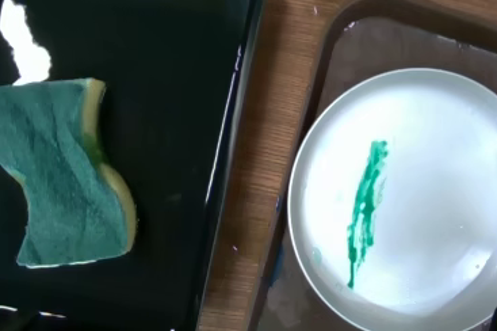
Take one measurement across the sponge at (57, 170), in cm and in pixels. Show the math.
Real size ≈ 11.0 cm
Endpoints: (36, 83), (81, 262)
Size in the image = √((81 − 36)² + (262 − 83)²) = 185 px
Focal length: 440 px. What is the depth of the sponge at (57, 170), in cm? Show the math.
Distance = focal length × real size ÷ size in the image = 440 × 11.0 ÷ 185 = 26.2 cm
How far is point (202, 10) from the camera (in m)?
0.300
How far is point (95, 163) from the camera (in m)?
0.269
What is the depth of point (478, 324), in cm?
30.5
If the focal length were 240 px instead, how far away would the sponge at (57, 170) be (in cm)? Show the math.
Distance = focal length × real size ÷ size in the image = 240 × 11.0 ÷ 185 = 14.3 cm
